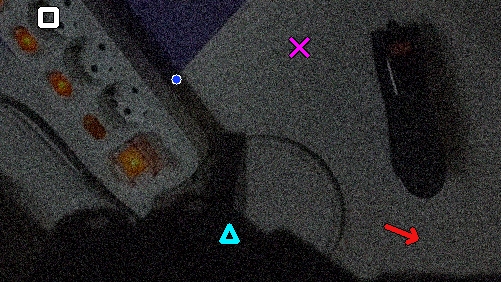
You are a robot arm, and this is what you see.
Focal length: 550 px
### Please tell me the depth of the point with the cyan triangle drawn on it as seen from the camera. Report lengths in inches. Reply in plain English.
It's about 4.2 inches away.

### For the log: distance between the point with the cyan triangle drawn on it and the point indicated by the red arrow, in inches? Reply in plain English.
I'd say 15.5 inches.

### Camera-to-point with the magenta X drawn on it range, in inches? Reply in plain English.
Somewhere near 17.0 inches.

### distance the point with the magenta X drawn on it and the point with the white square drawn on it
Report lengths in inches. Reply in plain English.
My estimate is 7.9 inches.

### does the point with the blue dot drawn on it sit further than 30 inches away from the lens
no

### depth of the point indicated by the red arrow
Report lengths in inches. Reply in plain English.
About 18.4 inches from the camera.

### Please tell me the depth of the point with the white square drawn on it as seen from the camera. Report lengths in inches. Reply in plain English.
17.6 inches, roughly.

